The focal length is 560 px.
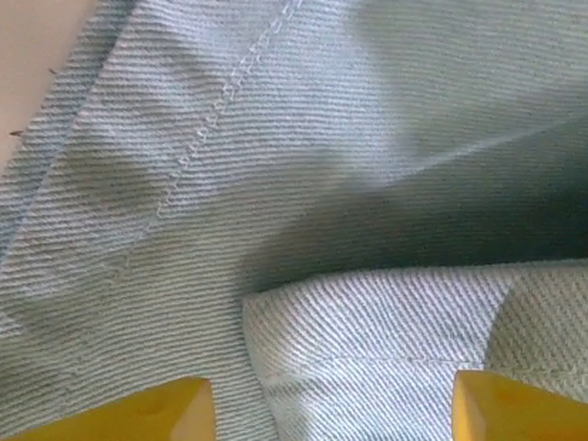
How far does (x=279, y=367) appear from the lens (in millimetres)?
117

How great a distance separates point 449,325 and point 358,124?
0.043 m

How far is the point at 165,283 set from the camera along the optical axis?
11.8 centimetres

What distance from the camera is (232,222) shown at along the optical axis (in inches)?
4.69

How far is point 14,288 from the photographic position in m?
0.107

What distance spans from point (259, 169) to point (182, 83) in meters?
0.024

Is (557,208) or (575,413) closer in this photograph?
(575,413)

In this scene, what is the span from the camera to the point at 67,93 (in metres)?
0.101

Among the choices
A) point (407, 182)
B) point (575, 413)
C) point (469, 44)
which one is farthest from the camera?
point (407, 182)

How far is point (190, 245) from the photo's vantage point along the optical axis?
117 mm

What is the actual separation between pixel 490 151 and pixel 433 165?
0.042ft

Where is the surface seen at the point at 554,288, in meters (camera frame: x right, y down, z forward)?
(0.044, 0.011, 0.091)

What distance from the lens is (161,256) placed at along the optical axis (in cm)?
11.6

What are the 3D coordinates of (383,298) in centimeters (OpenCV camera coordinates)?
(1.7, 1.4, 10.4)

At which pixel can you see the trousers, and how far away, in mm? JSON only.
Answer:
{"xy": [429, 340], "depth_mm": 102}

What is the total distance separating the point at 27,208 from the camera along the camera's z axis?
104 mm

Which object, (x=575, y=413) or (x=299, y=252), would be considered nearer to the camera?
(x=575, y=413)

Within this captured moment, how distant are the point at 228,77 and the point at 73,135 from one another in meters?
0.031
